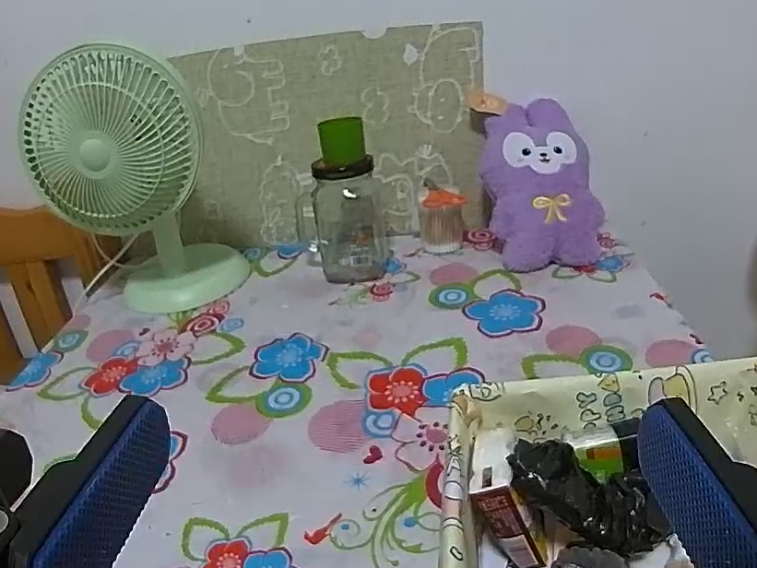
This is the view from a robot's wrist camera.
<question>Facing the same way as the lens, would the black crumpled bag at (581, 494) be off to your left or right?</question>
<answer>right</answer>
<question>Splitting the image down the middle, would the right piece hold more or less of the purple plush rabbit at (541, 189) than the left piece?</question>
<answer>more</answer>
